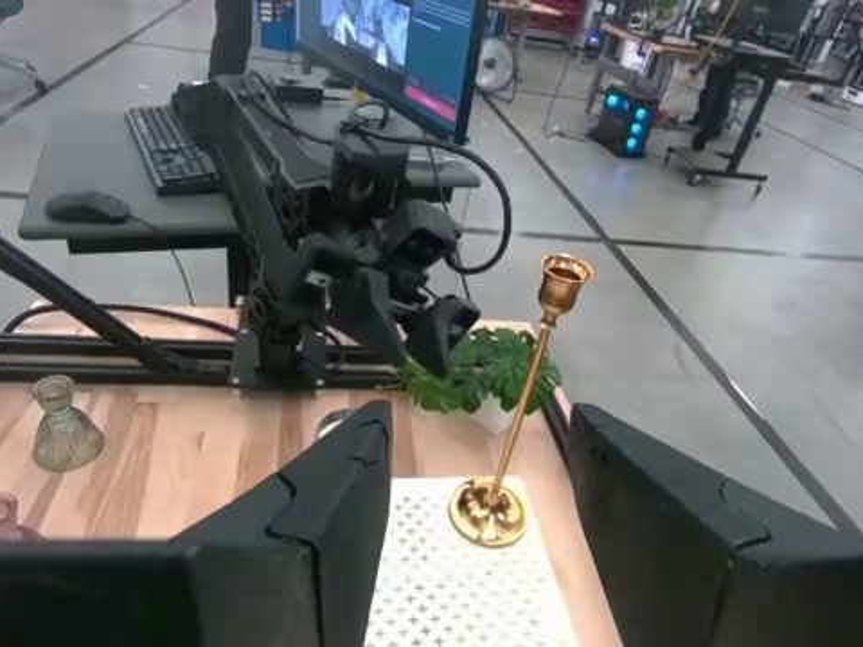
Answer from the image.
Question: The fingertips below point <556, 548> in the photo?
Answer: No

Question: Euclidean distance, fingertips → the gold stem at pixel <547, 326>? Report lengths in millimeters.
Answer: About 272 millimeters

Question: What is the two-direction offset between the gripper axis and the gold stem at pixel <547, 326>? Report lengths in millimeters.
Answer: 65 millimeters right, then 76 millimeters down

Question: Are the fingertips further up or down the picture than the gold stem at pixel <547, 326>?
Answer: Down

